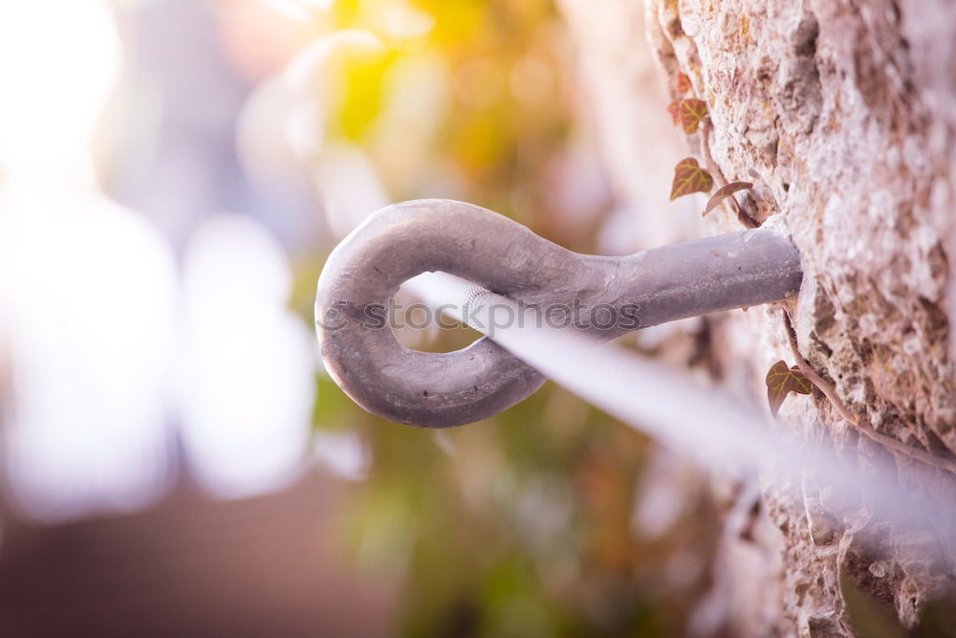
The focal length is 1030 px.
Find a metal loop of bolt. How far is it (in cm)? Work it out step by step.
Location: (518, 280)
Edges: (319, 326), (797, 261)
Size in the image = √((797 - 319)² + (326 - 261)²) = 482 px
Actual size ≈ 11.3 cm
Depth = focal length × actual size / size in the image = 1030 × 11.3 / 482 = 24.1 cm
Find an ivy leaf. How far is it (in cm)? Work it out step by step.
Location: (784, 385)
Edges: (769, 403), (798, 367)
Size in the image = √((798 - 769)² + (403 - 367)²) = 46 px
Actual size ≈ 1.2 cm
Depth = focal length × actual size / size in the image = 1030 × 1.2 / 46 = 26.9 cm
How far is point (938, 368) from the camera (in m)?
0.225
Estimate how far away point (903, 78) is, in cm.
21.3
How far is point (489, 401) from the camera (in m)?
0.245
